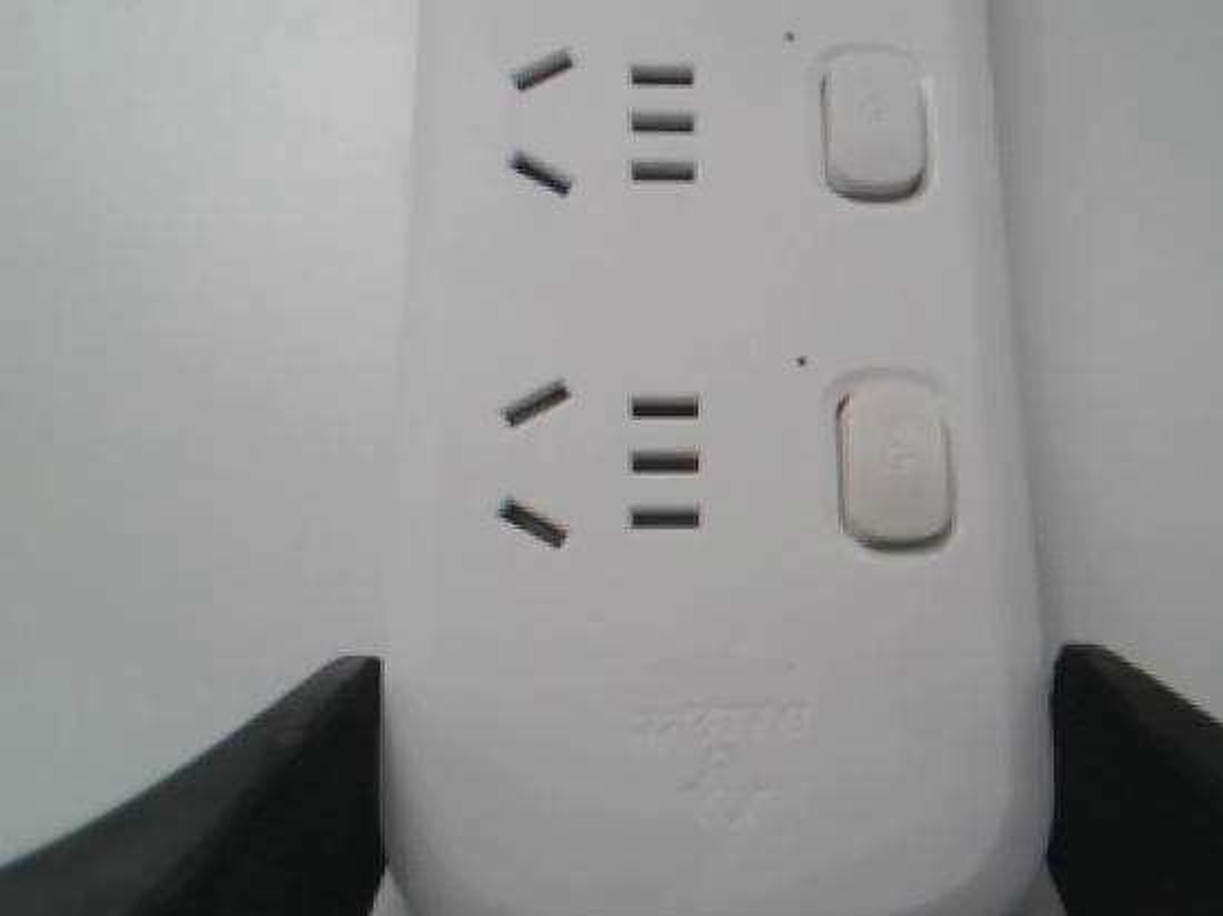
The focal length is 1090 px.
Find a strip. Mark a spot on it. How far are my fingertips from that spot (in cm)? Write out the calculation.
Where the fingertips would meet: pixel (722, 776), depth ≈ 12.0 cm
Strip: pixel (712, 665), depth ≈ 10.3 cm
Ahead = object depth − fingertip depth = 10.3 − 12.0 = -1.7 cm
Right of the fingertips ≈ -0.1 cm
Down from the fingertips ≈ -1.5 cm
Distance = √(ahead² + right² + down²) = √((-1.7)² + (-0.1)² + (-1.5)²) = 2.3 cm
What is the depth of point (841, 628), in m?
0.105
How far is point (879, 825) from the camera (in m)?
0.101
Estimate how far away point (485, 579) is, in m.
0.104
